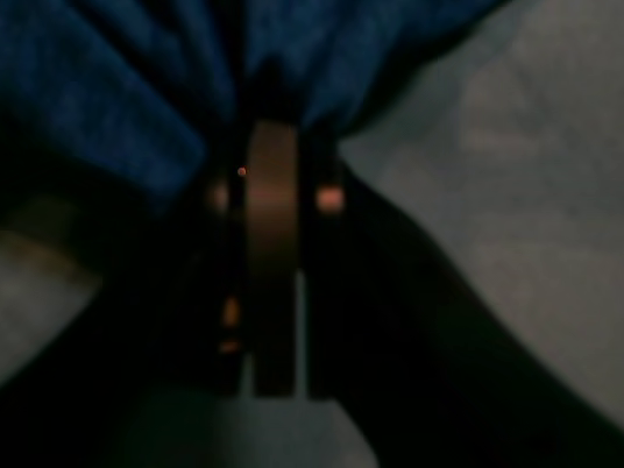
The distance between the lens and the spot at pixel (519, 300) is 0.138 meters.
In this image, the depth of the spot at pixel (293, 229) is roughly 0.097 meters.
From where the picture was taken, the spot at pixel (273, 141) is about 0.104 meters away.
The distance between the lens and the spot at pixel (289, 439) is 0.137 meters.
